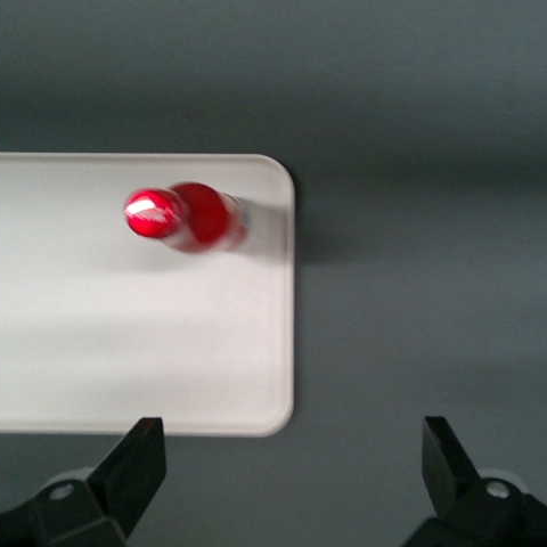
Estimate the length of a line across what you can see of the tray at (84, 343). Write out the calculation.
True size ~ 26.9 cm
Edge pixels: (119, 432), (121, 154)
Size in pixels = sqrt((121 - 119)**2 + (432 - 154)**2) = 278 px
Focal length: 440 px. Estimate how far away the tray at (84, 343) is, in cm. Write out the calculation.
Distance = focal length * true size / size in pixels = 440 * 26.9 / 278 = 42.6 cm
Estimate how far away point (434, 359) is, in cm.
43.0
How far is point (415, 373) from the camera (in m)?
0.431
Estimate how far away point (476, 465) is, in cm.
43.9
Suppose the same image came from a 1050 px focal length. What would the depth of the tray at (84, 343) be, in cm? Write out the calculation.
Distance = focal length * true size / size in pixels = 1050 * 26.9 / 278 = 101.6 cm
